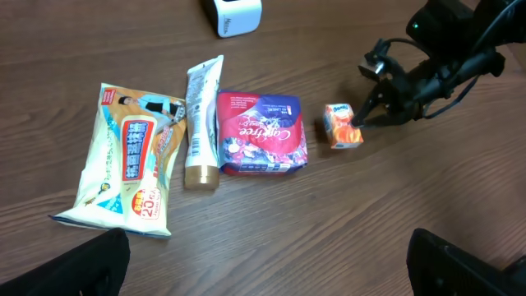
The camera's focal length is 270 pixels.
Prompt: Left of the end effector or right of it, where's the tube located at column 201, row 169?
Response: Left.

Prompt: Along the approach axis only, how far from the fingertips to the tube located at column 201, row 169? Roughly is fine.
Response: 24 centimeters.

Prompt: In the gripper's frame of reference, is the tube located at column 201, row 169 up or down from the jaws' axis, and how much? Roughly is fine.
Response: 11 centimeters down.

